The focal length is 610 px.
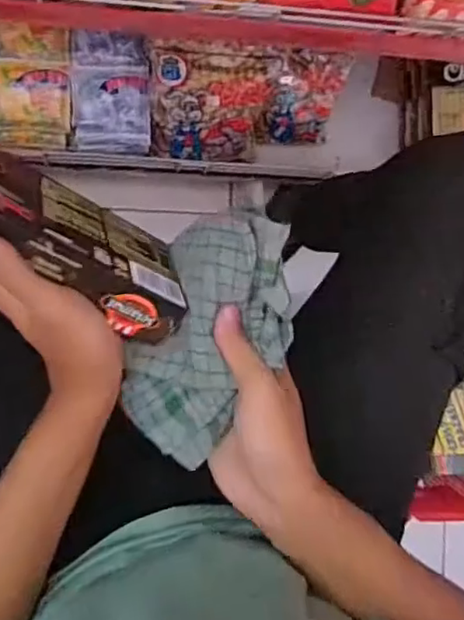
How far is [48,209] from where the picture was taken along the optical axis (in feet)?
1.169

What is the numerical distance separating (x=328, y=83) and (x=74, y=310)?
23.88 inches

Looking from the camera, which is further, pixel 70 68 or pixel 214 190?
pixel 214 190

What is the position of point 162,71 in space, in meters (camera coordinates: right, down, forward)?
(-0.084, -0.289, 0.719)

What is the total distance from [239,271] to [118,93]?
0.497 m

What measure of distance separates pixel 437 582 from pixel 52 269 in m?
0.311

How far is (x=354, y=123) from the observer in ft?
3.056

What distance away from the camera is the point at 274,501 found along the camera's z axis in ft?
1.203

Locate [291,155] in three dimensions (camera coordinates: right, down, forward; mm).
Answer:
(92, -239, 937)

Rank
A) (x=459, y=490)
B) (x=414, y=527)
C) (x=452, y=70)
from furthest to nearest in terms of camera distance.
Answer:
(x=414, y=527), (x=459, y=490), (x=452, y=70)

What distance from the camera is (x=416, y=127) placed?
87.8 centimetres

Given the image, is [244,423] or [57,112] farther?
[57,112]

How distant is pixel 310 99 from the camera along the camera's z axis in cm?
82.2

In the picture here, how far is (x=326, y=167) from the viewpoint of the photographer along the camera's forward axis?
92.3 centimetres

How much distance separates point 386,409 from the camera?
23.38 inches

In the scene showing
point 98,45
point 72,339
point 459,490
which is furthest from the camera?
point 459,490

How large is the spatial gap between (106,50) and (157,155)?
156mm

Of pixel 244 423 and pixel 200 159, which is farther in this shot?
pixel 200 159

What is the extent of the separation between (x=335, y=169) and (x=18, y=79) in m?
0.471

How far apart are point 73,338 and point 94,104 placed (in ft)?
1.718

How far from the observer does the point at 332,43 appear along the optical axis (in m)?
0.779

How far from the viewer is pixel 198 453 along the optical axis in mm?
400

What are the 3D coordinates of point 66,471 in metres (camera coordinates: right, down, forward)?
(-0.100, 0.096, 0.371)
